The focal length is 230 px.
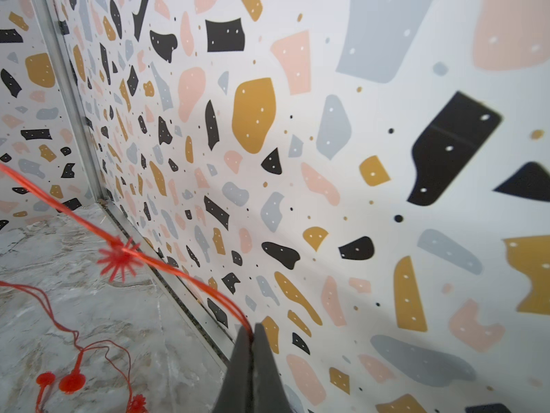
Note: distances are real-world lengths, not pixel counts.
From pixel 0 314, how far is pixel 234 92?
49.9 centimetres

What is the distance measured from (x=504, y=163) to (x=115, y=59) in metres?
0.478

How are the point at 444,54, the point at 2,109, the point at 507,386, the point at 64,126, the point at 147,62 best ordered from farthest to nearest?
1. the point at 64,126
2. the point at 2,109
3. the point at 147,62
4. the point at 507,386
5. the point at 444,54

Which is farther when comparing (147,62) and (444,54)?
(147,62)

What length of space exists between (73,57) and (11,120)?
0.196 meters

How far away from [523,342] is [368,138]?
0.452 feet

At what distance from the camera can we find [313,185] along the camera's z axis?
19.9 cm

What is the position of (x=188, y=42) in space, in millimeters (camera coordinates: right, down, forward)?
(-94, -164, 238)

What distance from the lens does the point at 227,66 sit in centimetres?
21.7

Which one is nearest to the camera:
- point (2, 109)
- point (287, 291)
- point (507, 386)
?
point (507, 386)

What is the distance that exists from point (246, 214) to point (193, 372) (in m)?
0.233

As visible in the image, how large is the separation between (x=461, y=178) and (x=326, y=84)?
9.8 cm

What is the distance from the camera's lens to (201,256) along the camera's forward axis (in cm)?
37.3

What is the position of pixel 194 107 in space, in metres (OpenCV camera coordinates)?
(-0.097, -0.110, 0.266)

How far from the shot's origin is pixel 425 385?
0.627 feet

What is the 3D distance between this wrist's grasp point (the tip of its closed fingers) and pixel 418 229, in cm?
12.6

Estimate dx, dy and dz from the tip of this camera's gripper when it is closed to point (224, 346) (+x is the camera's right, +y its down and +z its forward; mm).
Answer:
(-72, 158, 268)

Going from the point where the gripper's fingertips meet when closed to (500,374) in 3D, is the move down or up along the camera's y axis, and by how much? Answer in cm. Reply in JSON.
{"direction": "down", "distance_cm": 4.5}

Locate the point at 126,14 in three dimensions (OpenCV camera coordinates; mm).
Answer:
(-201, -242, 291)

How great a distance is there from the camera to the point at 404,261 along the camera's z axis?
172 mm

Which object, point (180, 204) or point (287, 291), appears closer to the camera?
point (287, 291)

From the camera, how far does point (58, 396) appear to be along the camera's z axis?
0.271 m

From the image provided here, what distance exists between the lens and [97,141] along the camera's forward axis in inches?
21.46

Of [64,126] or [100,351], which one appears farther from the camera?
[64,126]

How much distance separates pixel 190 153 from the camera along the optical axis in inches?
11.81

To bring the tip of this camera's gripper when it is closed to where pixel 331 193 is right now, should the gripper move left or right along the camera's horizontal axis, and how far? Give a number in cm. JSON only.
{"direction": "right", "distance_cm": 5.4}

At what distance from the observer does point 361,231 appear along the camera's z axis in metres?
0.185
